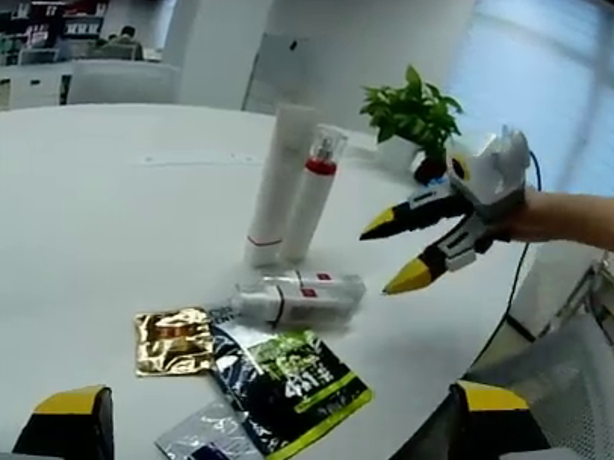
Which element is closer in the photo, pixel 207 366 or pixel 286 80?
pixel 207 366

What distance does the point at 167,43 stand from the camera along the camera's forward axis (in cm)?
248.1

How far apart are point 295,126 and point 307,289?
16.0 centimetres

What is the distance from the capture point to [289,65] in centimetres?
309.0

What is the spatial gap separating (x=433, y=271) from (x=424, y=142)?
2.643 ft

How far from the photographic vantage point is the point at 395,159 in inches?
41.80

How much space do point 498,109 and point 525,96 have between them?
25.1cm

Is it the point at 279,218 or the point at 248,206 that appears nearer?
the point at 279,218

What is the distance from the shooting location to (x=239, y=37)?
8.132ft

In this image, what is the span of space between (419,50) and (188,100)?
2.019 m

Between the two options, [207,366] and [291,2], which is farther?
[291,2]

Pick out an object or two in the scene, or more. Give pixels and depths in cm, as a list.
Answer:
- small silver sachet [210,454]: 16.4 cm
- potted plant [415,117]: 94.0 cm
- red collar [321,167]: 35.4 cm
- gold sachet [176,341]: 23.2 cm
- white round table [44,230]: 28.4 cm
- tall white tube [279,182]: 31.9 cm

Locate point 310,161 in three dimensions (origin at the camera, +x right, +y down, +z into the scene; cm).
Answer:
(0.5, -7.7, 35.4)

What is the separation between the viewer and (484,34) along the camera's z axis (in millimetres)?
1789

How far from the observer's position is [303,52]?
2.951 meters

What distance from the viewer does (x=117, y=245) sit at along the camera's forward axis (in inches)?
12.32

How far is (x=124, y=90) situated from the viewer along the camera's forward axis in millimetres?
991

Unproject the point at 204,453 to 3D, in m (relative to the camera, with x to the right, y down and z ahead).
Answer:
(-0.063, 0.145, 0.163)
